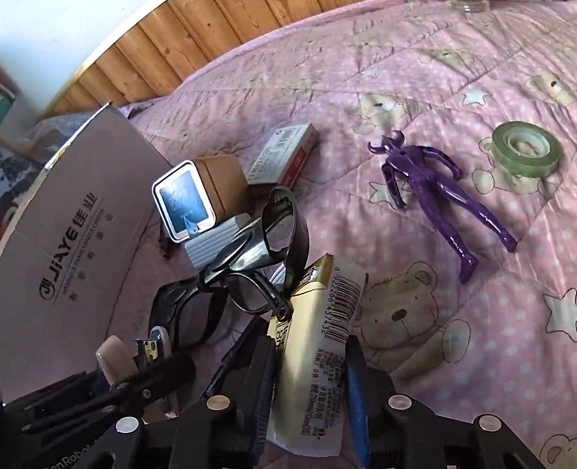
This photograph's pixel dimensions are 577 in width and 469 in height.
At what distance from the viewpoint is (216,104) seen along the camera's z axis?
424 mm

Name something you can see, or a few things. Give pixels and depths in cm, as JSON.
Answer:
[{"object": "flat yellow sachet", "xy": [318, 348], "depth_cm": 10.0}, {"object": "green tape roll", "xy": [525, 146], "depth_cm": 14.8}]

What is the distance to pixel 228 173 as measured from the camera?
0.210m

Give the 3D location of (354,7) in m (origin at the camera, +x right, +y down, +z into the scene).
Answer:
(0.115, -0.437, 0.448)

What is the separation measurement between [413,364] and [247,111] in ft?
1.091

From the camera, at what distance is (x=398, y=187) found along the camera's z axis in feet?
0.588

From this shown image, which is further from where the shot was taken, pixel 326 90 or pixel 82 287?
pixel 326 90

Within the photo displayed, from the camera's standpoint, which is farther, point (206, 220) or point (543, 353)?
point (206, 220)

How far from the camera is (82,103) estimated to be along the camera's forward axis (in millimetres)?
692

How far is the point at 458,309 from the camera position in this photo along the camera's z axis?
0.402ft

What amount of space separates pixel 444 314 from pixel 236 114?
1.099 feet

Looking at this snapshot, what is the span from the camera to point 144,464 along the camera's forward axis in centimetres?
5.5

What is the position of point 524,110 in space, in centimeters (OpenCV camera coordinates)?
(17.8, -10.2, 16.7)

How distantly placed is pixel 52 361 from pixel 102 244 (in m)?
0.119

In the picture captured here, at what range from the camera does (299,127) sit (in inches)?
9.57

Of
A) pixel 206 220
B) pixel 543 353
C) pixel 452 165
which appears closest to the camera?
pixel 543 353

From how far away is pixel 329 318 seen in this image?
106mm

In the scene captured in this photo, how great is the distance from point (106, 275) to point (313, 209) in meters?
0.203
